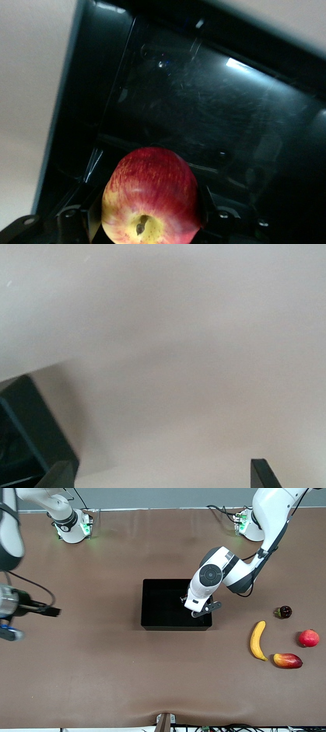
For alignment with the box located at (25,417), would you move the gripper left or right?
Left
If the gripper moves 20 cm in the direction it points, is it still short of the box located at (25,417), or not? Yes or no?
Yes
